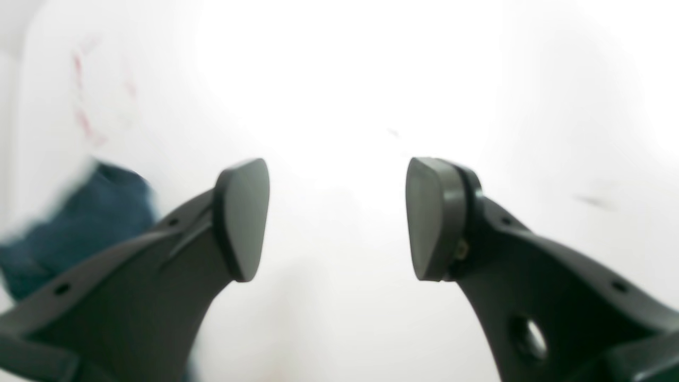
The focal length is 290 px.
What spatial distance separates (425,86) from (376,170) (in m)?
0.067

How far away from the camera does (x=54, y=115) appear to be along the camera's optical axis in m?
0.356

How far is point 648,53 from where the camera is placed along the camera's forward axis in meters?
0.158

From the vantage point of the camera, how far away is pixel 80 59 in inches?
14.20

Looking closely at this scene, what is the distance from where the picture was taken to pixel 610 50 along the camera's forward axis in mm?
165

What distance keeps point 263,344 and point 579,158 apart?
234 millimetres

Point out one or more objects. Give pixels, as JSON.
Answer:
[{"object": "T-shirt", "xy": [79, 223]}]

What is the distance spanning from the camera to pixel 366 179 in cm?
20.0

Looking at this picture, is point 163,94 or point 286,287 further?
point 163,94

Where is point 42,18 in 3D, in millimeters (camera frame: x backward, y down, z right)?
(-418, -262, -454)

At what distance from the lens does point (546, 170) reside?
0.172 m

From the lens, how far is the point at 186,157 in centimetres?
26.3

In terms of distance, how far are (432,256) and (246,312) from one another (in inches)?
6.85

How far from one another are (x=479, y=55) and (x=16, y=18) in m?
0.612

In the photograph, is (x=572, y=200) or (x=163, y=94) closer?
(x=572, y=200)

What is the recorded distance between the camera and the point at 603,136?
0.164 m

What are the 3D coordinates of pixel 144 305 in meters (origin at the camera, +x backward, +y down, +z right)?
(-0.062, 0.024, -0.044)

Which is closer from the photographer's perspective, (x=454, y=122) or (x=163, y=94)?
(x=454, y=122)
